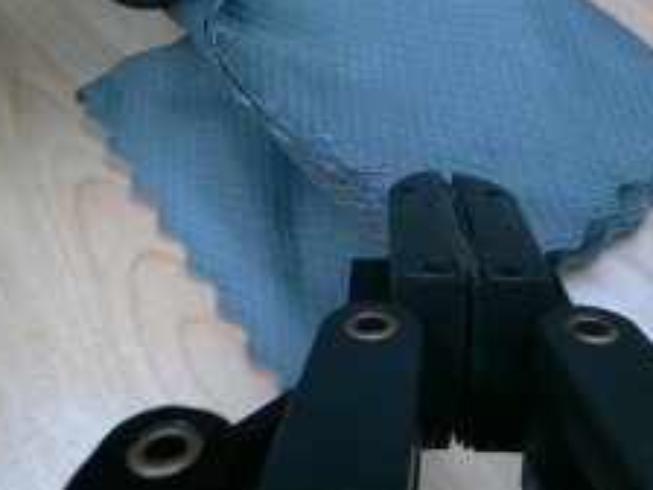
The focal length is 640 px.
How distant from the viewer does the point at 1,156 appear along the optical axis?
178mm

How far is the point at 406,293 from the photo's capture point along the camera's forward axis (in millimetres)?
75

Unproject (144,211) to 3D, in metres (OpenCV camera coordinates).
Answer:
(-0.045, -0.009, 0.163)

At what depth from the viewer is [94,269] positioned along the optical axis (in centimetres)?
15.7

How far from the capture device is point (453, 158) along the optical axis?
0.143 meters

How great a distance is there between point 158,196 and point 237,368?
52 mm

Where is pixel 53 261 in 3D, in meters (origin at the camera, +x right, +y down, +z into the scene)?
(-0.065, 0.004, 0.160)

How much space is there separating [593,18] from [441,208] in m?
0.103

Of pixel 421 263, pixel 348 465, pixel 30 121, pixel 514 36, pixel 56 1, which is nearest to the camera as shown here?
pixel 348 465

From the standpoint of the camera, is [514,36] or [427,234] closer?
[427,234]

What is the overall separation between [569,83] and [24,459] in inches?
5.75

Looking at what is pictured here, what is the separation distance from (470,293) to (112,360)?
9.5 centimetres

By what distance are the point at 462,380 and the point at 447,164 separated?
72 mm

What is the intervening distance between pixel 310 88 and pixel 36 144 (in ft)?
0.254

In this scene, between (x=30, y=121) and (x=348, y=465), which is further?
(x=30, y=121)

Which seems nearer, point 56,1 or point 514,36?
point 514,36

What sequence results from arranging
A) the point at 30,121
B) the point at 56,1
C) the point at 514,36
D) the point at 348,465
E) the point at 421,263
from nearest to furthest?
the point at 348,465 < the point at 421,263 < the point at 514,36 < the point at 30,121 < the point at 56,1

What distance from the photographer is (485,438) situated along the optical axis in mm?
78

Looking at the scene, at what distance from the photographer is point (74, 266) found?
158 mm

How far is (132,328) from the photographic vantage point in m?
0.148

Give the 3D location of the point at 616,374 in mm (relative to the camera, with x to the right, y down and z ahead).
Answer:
(29, 13, 60)

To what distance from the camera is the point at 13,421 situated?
5.59 inches

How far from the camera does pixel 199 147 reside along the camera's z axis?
0.547 feet
